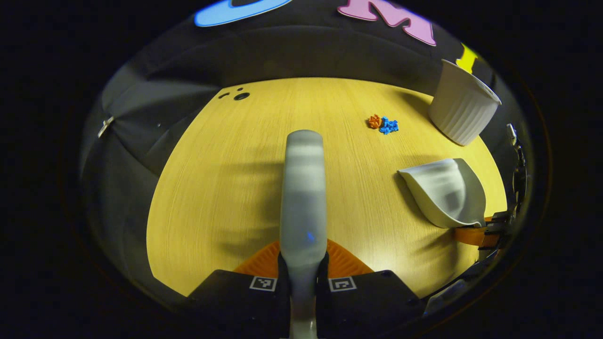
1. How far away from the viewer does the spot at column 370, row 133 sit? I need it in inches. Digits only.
11.0
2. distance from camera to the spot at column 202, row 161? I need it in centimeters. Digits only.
25.8
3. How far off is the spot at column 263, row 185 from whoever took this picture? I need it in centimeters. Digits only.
22.4
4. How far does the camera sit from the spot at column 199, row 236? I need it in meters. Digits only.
0.175
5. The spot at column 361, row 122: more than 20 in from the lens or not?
Nope
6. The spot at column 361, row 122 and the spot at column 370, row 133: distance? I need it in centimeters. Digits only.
4.1
